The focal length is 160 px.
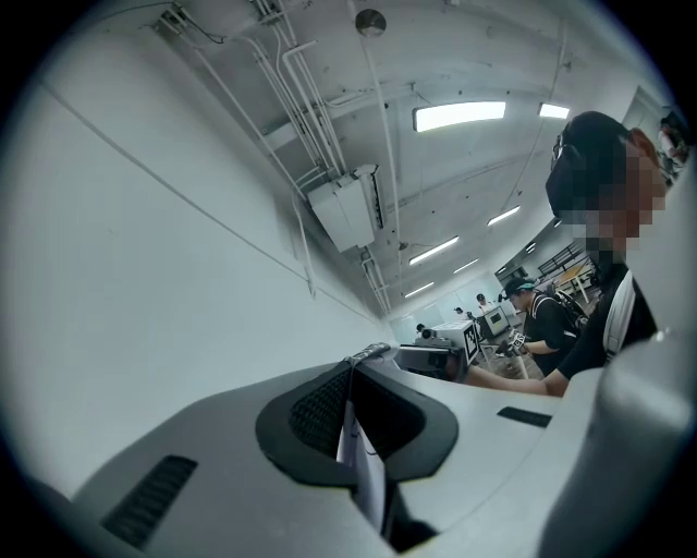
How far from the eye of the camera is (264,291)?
0.565 m

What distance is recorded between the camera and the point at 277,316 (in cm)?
62.2

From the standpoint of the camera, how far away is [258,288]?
0.536m

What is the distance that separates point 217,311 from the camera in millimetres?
362

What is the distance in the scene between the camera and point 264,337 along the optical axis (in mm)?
530

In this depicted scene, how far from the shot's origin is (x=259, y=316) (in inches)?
20.69
